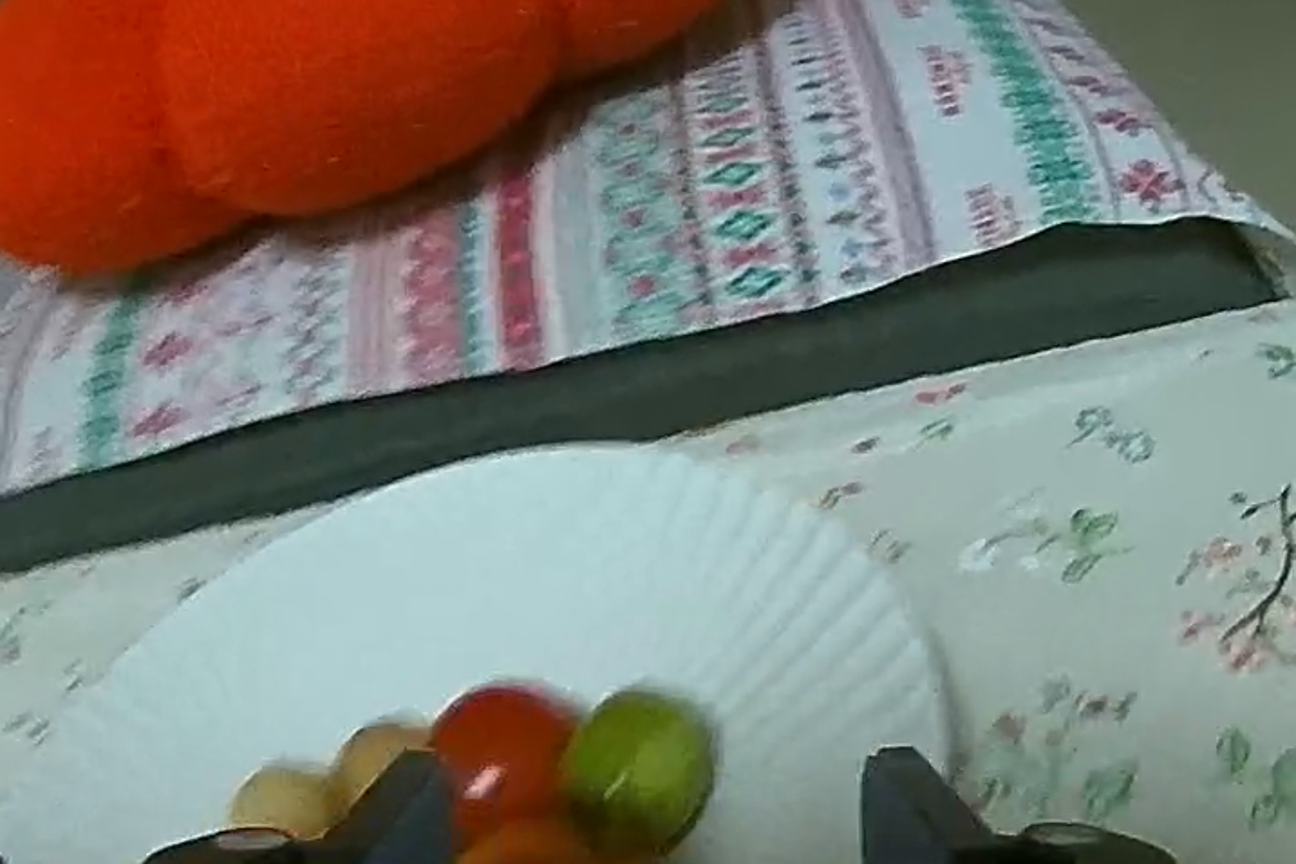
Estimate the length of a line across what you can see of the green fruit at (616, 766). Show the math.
Actual span ≈ 2.8 cm
Endpoints: (568, 746), (703, 803)
Span in the image = √((703 - 568)² + (803 - 746)²) = 147 px
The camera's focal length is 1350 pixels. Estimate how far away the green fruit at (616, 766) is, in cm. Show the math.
Depth = focal length × actual span / span in the image = 1350 × 2.8 / 147 = 25.7 cm
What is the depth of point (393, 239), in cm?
42.2
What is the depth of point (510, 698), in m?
0.270
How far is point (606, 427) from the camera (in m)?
0.388
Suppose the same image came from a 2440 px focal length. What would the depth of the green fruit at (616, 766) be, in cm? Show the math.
Depth = focal length × actual span / span in the image = 2440 × 2.8 / 147 = 46.5 cm
